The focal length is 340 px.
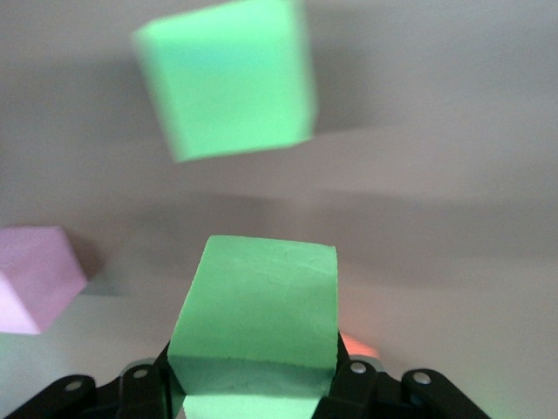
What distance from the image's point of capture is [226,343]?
113 mm

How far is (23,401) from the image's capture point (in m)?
0.478

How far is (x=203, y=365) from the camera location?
11.3 centimetres

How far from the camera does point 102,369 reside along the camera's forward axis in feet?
1.311

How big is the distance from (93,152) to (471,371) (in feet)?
1.190

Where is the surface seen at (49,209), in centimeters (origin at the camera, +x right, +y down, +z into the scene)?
(-19.4, -0.1, 28.0)

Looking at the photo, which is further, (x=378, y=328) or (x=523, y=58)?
(x=378, y=328)

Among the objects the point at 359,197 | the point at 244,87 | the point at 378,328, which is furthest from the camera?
the point at 378,328

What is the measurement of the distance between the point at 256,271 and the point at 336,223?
116mm

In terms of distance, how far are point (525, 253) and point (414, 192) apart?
0.299 ft

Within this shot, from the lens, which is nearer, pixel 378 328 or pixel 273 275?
pixel 273 275

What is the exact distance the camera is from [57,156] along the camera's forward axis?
250 mm

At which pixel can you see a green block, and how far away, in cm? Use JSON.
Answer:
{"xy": [257, 301], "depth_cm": 12.6}

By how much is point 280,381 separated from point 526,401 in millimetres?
320

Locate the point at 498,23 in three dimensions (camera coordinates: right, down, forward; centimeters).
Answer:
(10.8, -9.3, 16.6)

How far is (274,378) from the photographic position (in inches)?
4.37

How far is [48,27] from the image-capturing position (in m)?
0.203

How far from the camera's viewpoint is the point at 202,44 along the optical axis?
0.446ft
